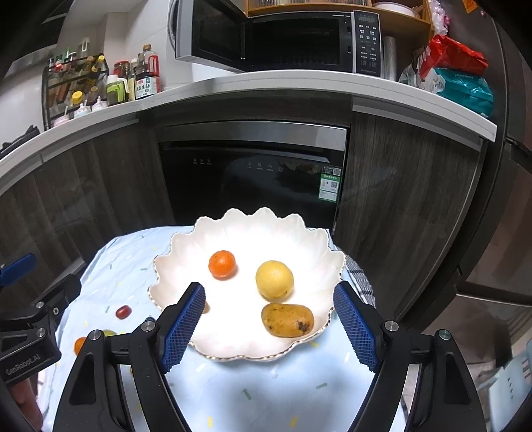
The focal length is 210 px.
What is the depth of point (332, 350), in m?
0.228
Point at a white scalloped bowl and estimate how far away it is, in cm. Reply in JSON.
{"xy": [231, 332], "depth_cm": 25.2}
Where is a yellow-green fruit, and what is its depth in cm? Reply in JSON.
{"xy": [274, 278], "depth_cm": 27.3}
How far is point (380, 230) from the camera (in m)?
0.449
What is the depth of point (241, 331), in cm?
25.4
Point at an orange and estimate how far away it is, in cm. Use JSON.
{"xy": [222, 263], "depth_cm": 31.0}
